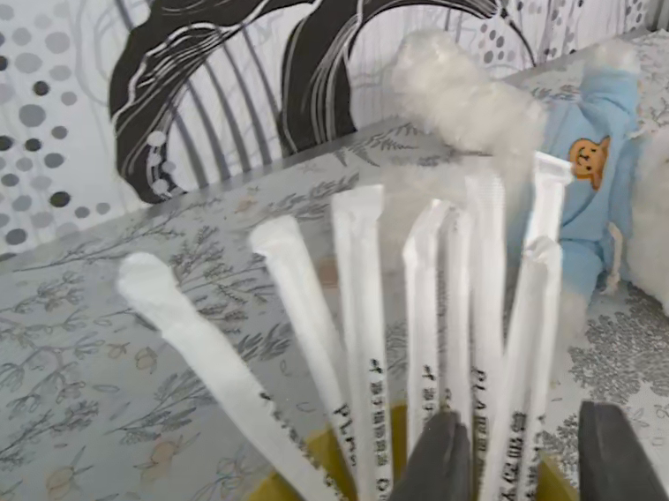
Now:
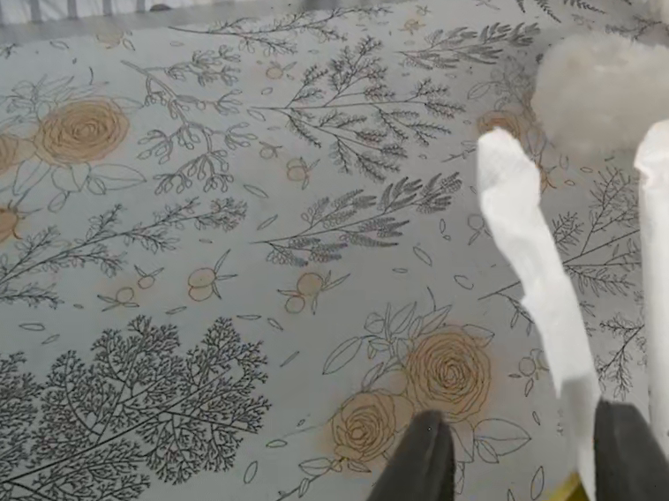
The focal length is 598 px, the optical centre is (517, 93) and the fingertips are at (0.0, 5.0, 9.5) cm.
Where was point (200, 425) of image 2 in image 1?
out of view
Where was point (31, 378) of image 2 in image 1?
out of view
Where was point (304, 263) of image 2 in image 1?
[156, 436]
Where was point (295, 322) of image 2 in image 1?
[151, 488]
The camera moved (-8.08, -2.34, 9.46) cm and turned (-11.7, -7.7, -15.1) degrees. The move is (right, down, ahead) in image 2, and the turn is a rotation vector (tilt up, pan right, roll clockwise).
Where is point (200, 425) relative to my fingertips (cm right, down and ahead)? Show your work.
In image 1: out of view, so can't triangulate
Depth by eye ≈ 24.1 cm
Right of the camera ≈ -12.8 cm
Down from the camera ≈ 12.5 cm
Offset = (right, down, depth) - fingertips = (-12.8, 12.5, 24.1) - (0.0, 5.0, 9.5) = (-12.8, 7.5, 14.6) cm
If I closed now, would that point be between the fingertips? no
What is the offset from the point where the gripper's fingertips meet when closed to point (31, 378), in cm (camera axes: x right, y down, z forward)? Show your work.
In image 1: out of view, so can't triangulate
Depth by eye ≈ 23.8 cm
Right of the camera ≈ -19.4 cm
Down from the camera ≈ 10.6 cm
Offset = (right, down, depth) - fingertips = (-19.4, 10.6, 23.8) - (0.0, 5.0, 9.5) = (-19.4, 5.6, 14.3) cm
If I closed now, would that point be between the fingertips? no
